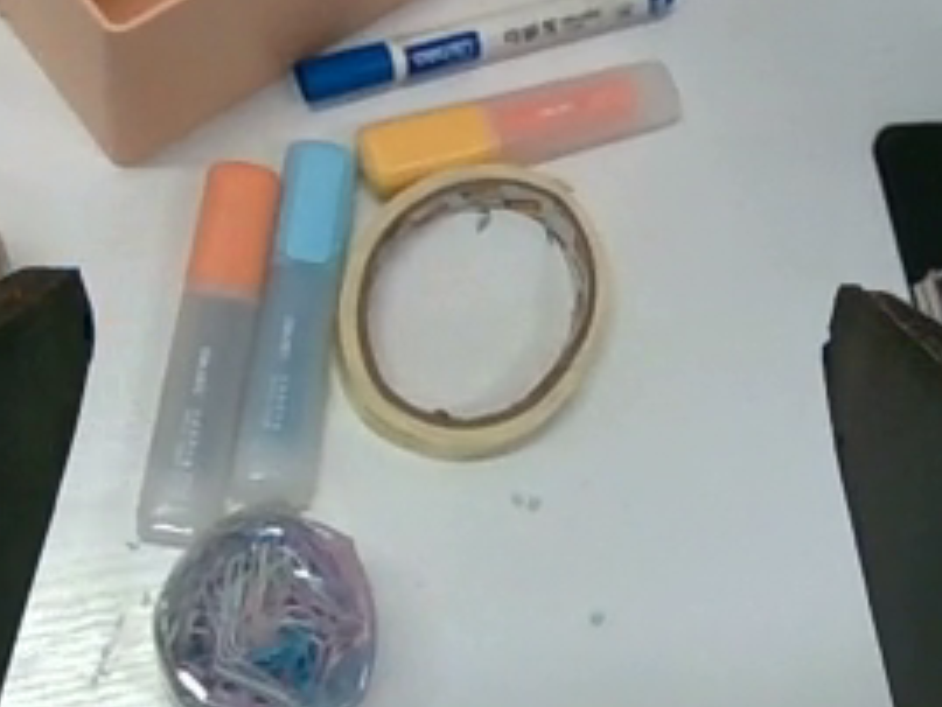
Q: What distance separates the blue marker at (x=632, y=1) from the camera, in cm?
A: Somewhere near 50 centimetres.
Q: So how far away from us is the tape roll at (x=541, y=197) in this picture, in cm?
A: The tape roll at (x=541, y=197) sits about 46 centimetres away.
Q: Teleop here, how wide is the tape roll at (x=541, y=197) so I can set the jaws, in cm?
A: The tape roll at (x=541, y=197): about 8 centimetres.
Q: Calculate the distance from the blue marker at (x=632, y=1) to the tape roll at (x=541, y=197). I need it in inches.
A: Roughly 3 inches in a straight line.
